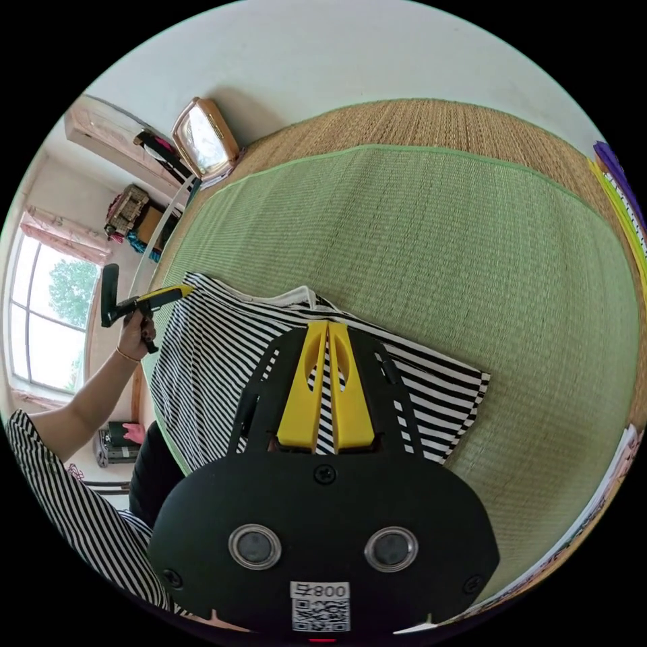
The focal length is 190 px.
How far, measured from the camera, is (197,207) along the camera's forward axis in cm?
70.3

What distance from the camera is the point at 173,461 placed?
1.176ft

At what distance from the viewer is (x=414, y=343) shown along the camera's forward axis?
156 millimetres

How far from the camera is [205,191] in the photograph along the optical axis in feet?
2.404

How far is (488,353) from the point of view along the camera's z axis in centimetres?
12.5

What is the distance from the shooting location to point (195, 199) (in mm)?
788

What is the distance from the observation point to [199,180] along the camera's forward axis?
0.805 m

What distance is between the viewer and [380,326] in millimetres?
178

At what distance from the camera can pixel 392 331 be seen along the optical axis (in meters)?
0.172
